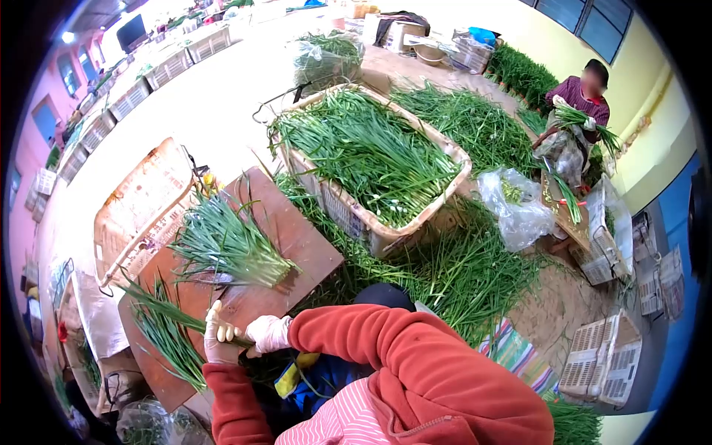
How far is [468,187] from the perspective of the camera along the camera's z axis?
3.788ft

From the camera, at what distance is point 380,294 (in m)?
0.423

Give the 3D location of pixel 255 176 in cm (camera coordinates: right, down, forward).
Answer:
(-31.9, -15.3, 64.2)

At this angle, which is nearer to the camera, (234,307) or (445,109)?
(234,307)

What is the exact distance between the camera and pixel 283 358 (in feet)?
1.833

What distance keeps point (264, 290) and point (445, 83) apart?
6.903ft

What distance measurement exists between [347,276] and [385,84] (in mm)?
1555

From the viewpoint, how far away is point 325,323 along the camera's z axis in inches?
13.50

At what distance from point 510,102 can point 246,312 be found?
270.3 cm

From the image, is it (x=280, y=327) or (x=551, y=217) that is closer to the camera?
(x=280, y=327)

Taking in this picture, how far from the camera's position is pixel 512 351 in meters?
0.725

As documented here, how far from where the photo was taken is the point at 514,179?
1067mm

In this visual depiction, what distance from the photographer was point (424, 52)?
1.702 meters

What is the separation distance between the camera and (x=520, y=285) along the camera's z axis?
2.928ft

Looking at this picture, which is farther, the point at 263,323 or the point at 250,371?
the point at 250,371

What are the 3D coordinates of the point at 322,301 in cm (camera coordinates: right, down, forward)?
(-12.8, 26.7, 76.9)

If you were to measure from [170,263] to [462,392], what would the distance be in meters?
0.761

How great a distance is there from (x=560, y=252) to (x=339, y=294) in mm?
1302

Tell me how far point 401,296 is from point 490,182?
2.910 feet

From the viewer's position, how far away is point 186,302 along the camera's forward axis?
46.4 cm

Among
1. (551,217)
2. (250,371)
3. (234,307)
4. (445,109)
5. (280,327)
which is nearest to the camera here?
(280,327)

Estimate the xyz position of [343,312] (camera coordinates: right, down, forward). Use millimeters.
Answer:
(-24, 142, 353)

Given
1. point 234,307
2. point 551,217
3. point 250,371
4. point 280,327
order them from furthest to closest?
point 551,217
point 250,371
point 234,307
point 280,327
